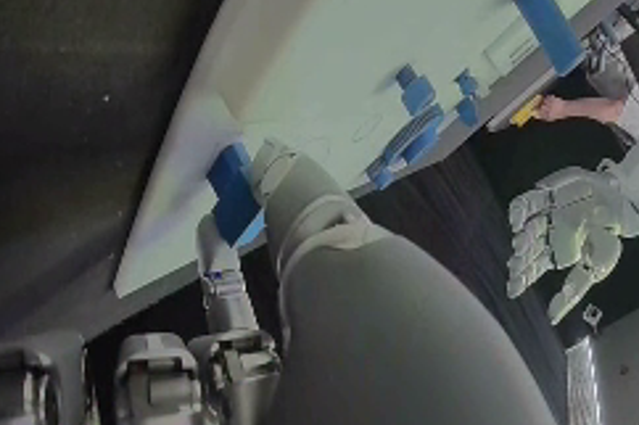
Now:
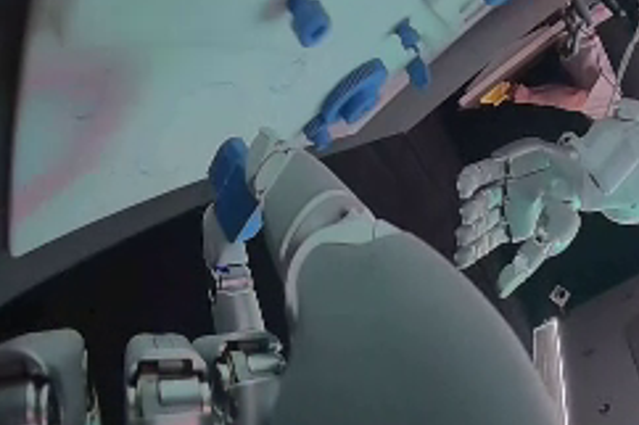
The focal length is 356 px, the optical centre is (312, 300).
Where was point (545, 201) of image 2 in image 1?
[588, 229]
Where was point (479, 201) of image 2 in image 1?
[528, 232]
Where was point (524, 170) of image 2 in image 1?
[567, 199]
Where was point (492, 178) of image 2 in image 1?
[538, 208]
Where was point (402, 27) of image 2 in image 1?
[463, 76]
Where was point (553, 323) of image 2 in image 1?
[585, 342]
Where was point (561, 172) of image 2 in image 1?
[602, 200]
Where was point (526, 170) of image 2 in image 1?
[570, 199]
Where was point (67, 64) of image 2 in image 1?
[213, 126]
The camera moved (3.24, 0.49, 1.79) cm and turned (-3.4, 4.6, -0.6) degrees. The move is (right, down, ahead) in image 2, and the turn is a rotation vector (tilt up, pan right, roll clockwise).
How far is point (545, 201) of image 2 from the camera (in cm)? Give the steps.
Match in image 1: (588, 229)
Lens distortion: too large to triangulate
Depth by eye ≈ 31.3 cm
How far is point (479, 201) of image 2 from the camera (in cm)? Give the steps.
Match in image 1: (528, 232)
Lens distortion: too large to triangulate
Depth by eye ≈ 32.0 cm
